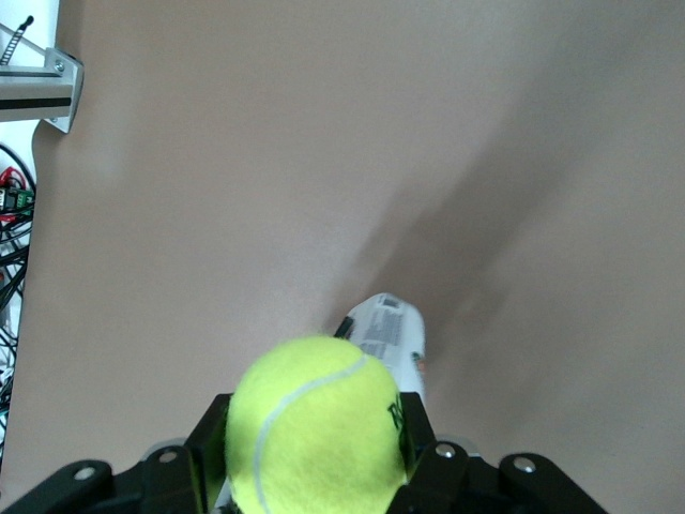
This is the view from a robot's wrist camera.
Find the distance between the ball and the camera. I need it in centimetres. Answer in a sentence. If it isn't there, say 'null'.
The camera is separated from the ball by 12.0 centimetres.
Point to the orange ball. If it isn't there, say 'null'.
null
